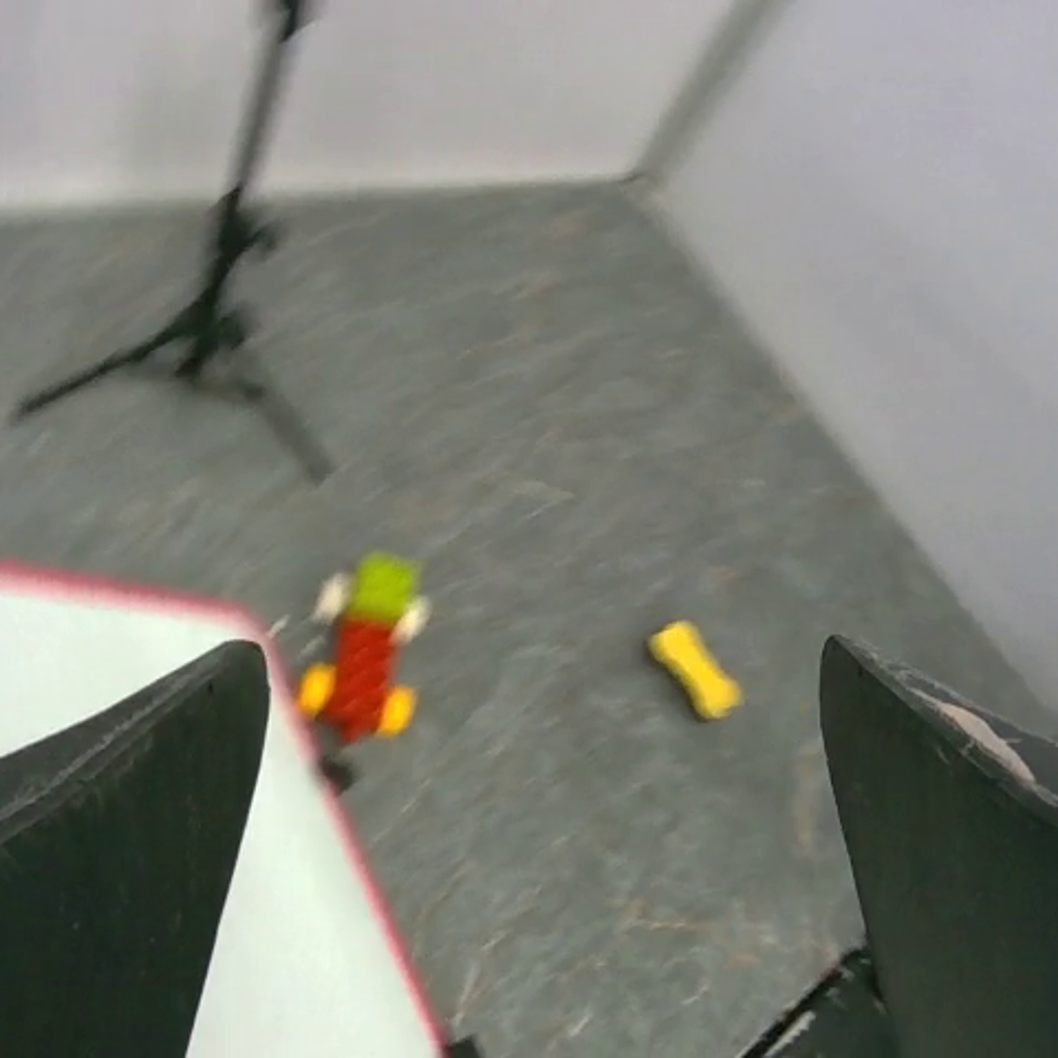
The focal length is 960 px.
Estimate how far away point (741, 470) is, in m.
0.851
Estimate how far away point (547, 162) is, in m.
0.956
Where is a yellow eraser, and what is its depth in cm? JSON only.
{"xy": [675, 644], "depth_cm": 67.7}
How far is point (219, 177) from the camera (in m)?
0.740
